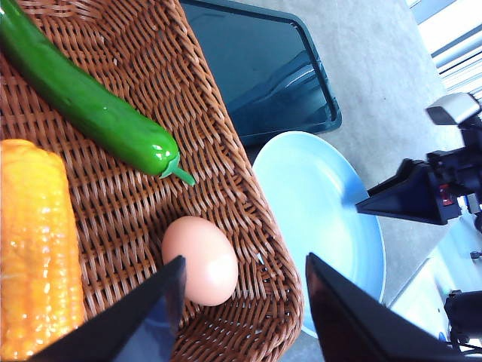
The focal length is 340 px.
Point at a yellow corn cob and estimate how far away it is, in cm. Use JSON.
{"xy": [34, 241], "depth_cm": 14.8}
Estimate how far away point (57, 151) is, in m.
0.210
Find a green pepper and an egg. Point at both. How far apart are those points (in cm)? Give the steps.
Green pepper: pixel (91, 105), depth ≈ 20.7 cm
Egg: pixel (199, 261), depth ≈ 20.8 cm
Offset in the image plane ≈ 11.5 cm
Depth offset = 20.8 - 20.7 = 0.1 cm
Distance = √(offset in the image plane² + depth offset²) = √(11.5² + 0.1²) = 11.5 cm
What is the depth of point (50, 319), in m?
0.144
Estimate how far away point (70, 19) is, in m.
0.247
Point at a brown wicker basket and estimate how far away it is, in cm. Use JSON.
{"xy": [225, 150], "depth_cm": 23.8}
